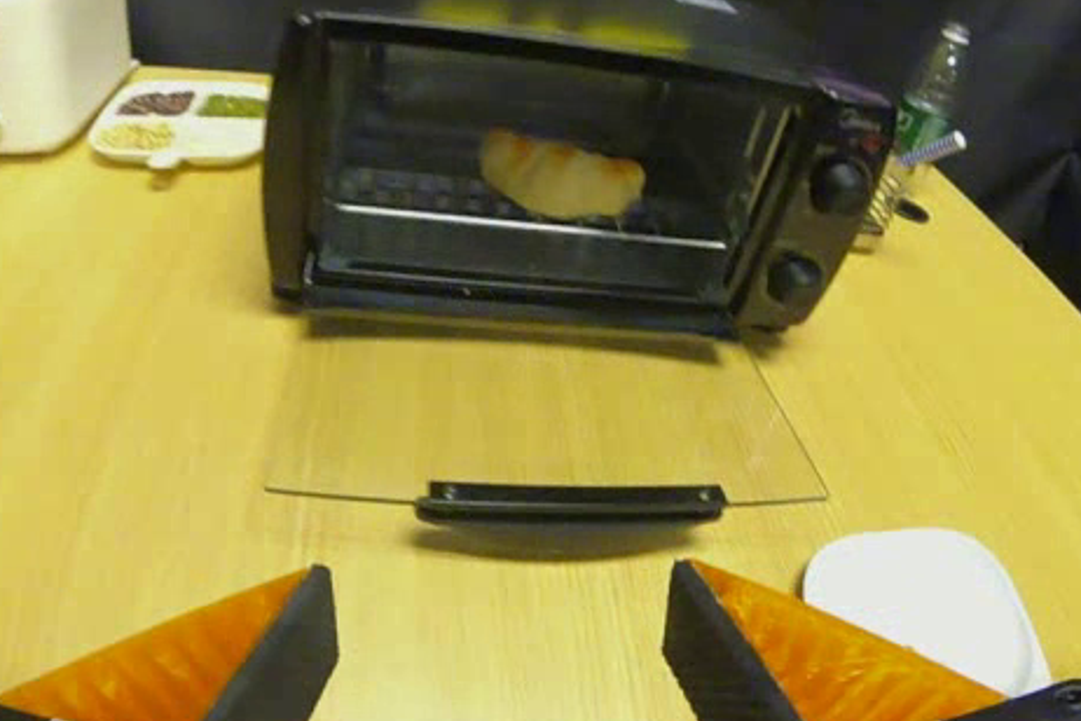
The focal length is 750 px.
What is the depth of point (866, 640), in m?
0.104
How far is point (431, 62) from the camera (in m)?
0.334
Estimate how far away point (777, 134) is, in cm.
36.1
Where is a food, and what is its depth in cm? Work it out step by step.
Pixel: (562, 183)
Edges: (481, 161), (638, 200)
Span in pixels = sqrt((638 - 481)**2 + (200 - 161)**2) = 162 px
Actual span ~ 8.7 cm
Depth = focal length * actual span / span in pixels = 750 * 8.7 / 162 = 40.3 cm
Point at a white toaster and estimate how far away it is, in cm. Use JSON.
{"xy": [22, 19], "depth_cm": 40.4}
